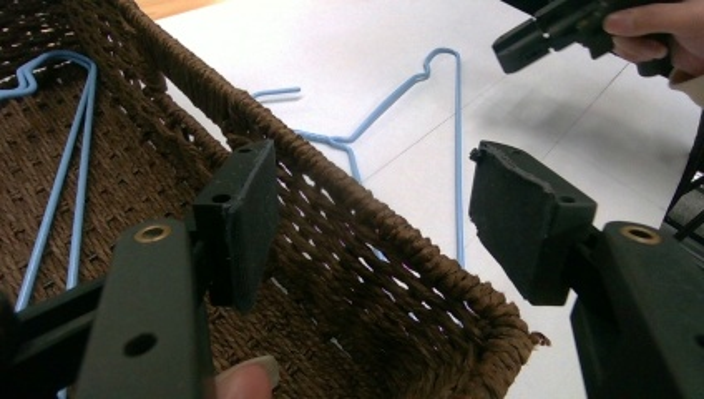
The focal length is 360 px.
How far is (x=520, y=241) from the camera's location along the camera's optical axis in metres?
0.090

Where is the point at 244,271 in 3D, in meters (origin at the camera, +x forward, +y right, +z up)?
(0.084, -0.025, -0.017)

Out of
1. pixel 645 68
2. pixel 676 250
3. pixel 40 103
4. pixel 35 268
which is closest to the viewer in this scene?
pixel 676 250

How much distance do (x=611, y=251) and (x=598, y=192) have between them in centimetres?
30.6

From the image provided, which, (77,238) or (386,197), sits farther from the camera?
(386,197)

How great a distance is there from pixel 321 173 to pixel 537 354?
0.186m

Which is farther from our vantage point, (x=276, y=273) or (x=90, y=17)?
(x=90, y=17)

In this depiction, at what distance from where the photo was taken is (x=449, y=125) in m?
0.348

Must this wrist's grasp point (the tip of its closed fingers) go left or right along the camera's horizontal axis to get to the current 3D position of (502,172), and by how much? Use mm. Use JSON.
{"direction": "right", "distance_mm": 36}

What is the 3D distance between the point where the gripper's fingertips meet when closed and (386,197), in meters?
0.177

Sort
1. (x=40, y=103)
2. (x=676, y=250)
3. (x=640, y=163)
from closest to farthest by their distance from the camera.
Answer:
(x=676, y=250) < (x=40, y=103) < (x=640, y=163)

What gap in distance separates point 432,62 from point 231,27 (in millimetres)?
228

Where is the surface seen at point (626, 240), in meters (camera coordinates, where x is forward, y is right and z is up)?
(0.071, 0.055, -0.008)

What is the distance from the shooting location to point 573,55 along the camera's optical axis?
472 millimetres

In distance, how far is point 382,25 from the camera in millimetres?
448

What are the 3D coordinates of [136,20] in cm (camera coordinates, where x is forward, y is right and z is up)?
(19.2, -11.5, 9.6)

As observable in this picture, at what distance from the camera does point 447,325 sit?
126mm

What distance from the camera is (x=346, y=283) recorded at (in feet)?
0.533

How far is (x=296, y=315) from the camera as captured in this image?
8.44 inches

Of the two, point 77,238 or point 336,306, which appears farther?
point 77,238

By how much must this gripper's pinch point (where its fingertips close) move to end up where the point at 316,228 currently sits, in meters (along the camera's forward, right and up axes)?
(0.055, -0.021, -0.018)

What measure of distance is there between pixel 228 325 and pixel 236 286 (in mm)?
139

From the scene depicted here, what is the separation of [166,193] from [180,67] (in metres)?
0.103

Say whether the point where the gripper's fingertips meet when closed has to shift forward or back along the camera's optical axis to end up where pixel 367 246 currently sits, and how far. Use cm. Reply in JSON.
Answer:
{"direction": "forward", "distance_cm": 3.4}

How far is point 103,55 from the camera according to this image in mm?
259

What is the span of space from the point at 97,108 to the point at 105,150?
4.9cm

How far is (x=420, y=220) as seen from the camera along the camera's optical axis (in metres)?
0.274
